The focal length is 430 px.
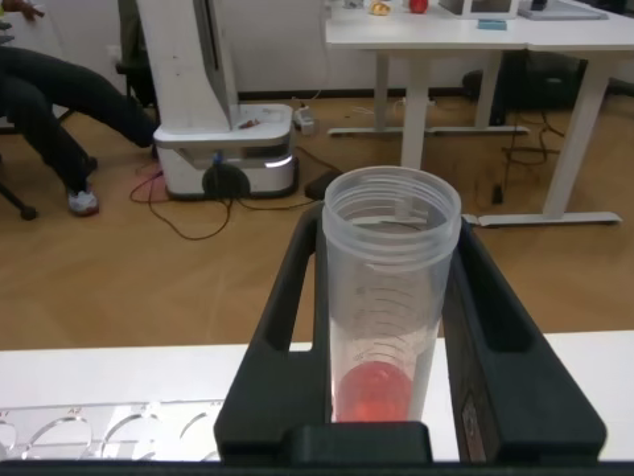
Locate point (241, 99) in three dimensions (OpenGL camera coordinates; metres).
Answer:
(-0.540, 0.994, -3.106)

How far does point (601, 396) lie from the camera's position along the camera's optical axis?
291 millimetres

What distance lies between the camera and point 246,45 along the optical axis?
2.90 metres

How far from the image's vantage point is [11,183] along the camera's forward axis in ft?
6.99

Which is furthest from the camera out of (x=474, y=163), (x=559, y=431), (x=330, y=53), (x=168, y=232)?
(x=330, y=53)

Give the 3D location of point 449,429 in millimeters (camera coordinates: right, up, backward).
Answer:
(89, -127, -278)

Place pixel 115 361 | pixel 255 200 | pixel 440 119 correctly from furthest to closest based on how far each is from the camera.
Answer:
pixel 440 119 → pixel 255 200 → pixel 115 361

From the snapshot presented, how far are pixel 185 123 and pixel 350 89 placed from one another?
63.90 inches

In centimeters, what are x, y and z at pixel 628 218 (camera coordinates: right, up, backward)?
(130.4, 8.0, -169.1)

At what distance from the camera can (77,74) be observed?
75.60 inches

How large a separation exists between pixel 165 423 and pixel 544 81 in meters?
3.10

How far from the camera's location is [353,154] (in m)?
2.28

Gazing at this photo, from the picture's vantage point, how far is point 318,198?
6.111ft

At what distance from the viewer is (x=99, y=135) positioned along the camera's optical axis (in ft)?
8.47

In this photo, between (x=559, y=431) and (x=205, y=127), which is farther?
(x=205, y=127)

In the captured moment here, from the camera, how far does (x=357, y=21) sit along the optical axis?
1.47 metres

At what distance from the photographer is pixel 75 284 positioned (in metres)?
1.51

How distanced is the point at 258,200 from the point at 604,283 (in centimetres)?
138.6

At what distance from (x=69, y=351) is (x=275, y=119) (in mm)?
1683

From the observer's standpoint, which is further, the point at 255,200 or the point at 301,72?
the point at 301,72

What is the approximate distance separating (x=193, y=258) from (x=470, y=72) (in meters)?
2.41

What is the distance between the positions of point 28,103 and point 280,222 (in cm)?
101.1

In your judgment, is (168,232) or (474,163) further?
(474,163)
